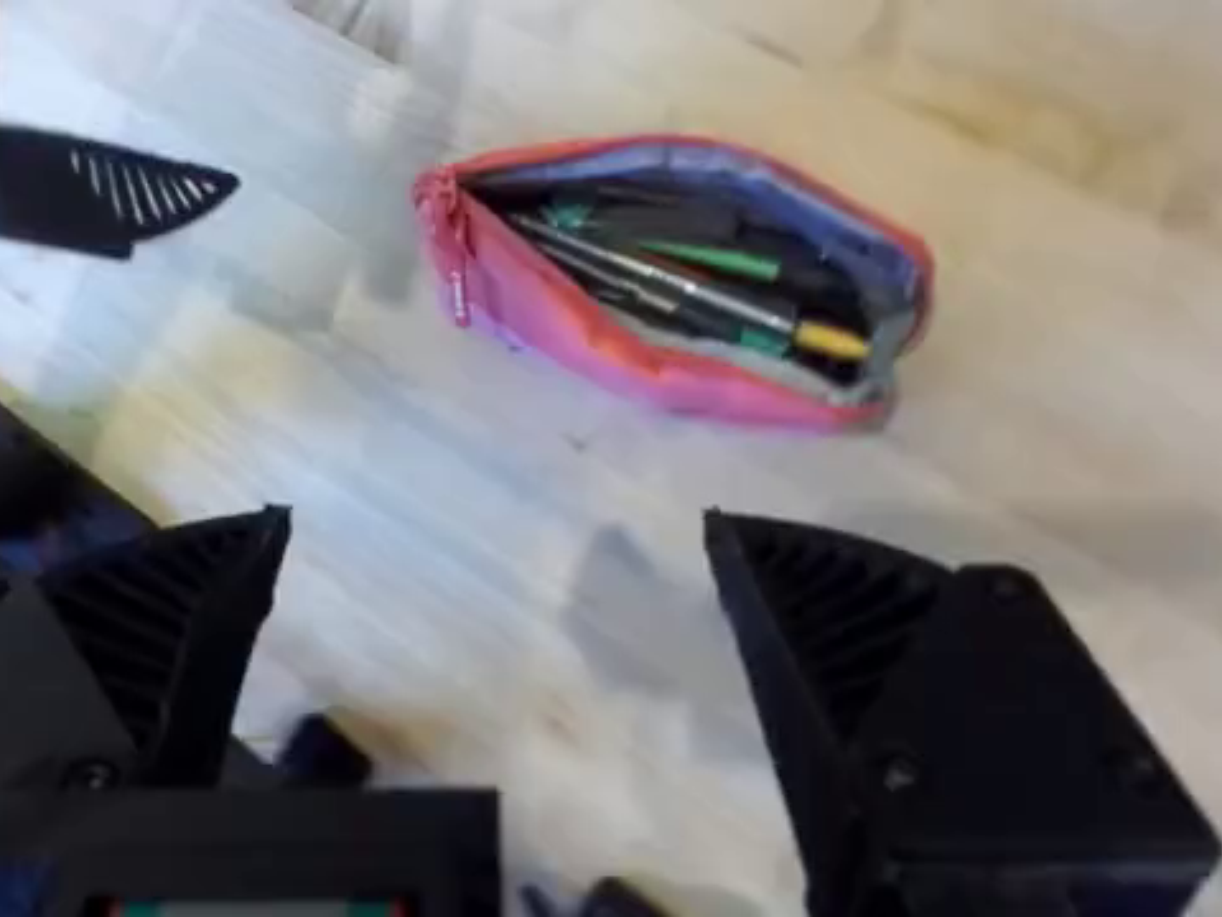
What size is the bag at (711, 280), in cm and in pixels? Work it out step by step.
True span ≈ 21.9 cm
Opposite edges: (420, 178), (905, 348)
Span in the image = sqrt((905 - 420)^2 + (348 - 178)^2) = 514 px
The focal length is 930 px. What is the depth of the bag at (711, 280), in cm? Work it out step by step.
Distance from the camera = focal length * true span / span in the image = 930 * 21.9 / 514 = 39.6 cm
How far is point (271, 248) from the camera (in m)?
0.519
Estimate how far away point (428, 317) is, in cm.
49.0
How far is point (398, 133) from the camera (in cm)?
49.9
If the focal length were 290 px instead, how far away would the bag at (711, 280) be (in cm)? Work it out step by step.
Distance from the camera = focal length * true span / span in the image = 290 * 21.9 / 514 = 12.4 cm
